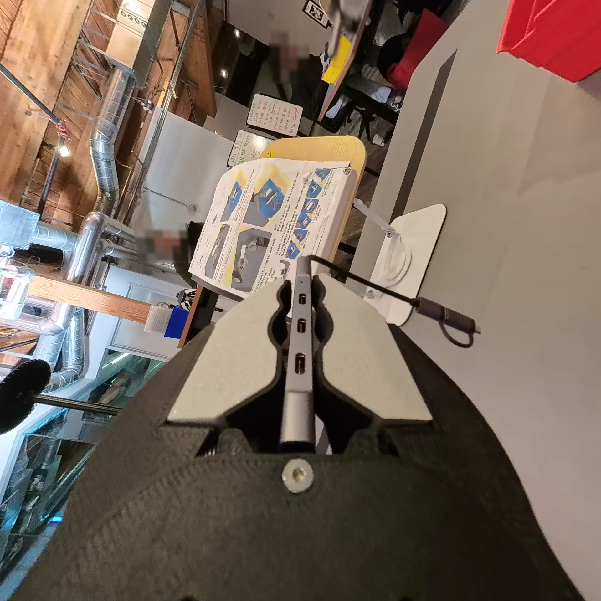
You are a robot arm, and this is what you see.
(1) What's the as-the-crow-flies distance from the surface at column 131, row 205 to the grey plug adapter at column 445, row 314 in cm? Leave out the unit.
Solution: 497.2
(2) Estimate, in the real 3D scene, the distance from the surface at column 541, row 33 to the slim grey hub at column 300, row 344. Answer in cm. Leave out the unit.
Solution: 38.7
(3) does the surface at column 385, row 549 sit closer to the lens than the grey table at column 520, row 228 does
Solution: Yes
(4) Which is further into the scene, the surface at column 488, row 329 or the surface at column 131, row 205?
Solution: surface at column 131, row 205
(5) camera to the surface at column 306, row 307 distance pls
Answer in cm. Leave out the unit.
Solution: 10.2
